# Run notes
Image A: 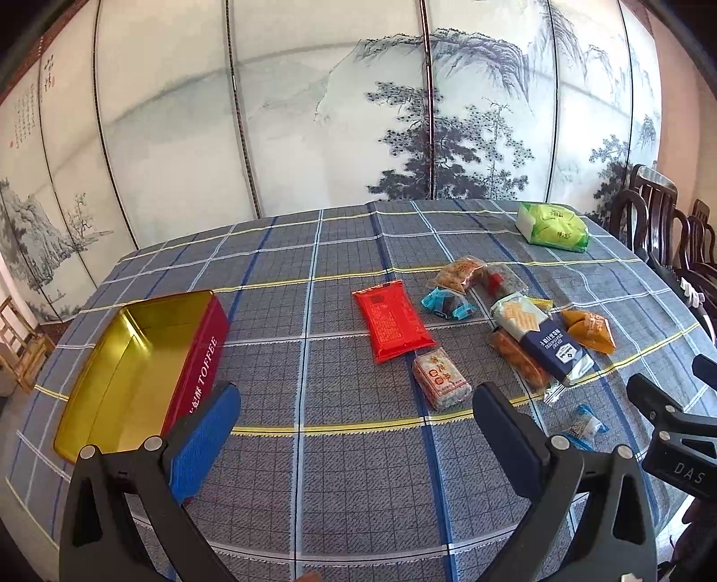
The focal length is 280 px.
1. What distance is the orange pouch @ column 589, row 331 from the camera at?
about 22.4 cm
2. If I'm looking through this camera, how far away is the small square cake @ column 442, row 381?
about 21.1 cm
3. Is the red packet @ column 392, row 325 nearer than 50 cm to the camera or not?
yes
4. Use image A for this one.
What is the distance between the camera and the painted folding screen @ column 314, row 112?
about 56.7 cm
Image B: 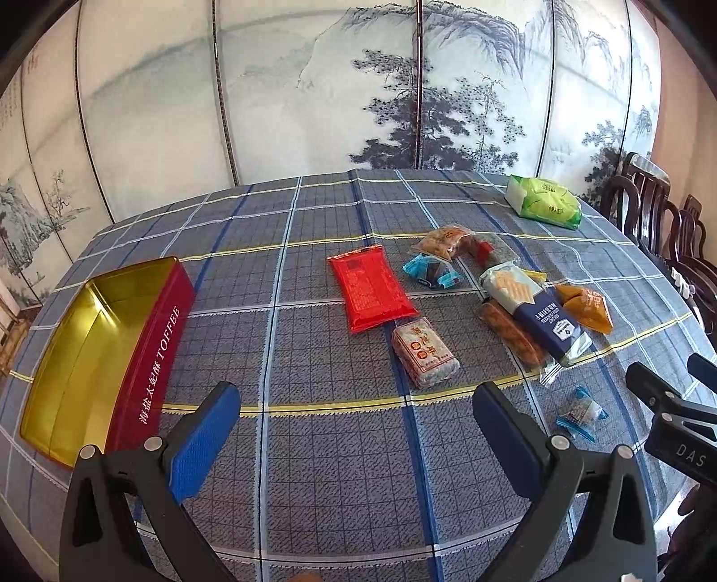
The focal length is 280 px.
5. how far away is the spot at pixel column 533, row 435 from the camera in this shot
about 6.4 cm
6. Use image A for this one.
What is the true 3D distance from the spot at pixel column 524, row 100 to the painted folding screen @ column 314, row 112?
about 63.3 cm
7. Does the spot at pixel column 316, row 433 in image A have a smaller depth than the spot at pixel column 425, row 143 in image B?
yes
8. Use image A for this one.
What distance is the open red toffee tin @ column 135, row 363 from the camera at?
about 27.2 cm
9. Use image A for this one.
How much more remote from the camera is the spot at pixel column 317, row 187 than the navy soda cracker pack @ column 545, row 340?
about 49.0 cm
